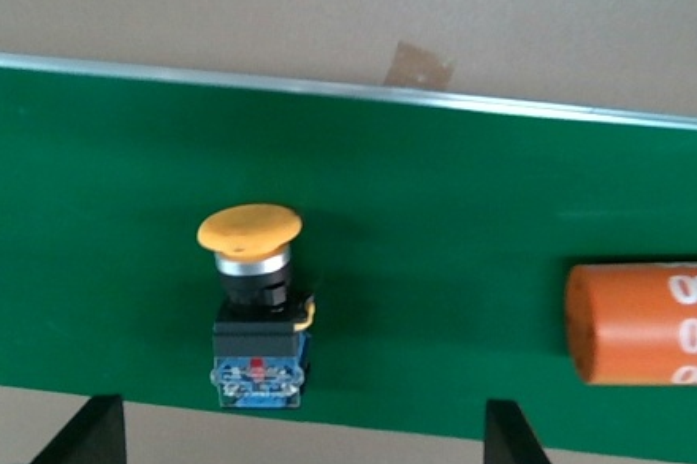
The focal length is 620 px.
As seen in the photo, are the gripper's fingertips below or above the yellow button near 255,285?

In the photo, the gripper's fingertips are below the yellow button near 255,285.

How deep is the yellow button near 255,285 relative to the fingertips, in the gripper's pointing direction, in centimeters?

The yellow button near 255,285 is 7.3 centimeters ahead.

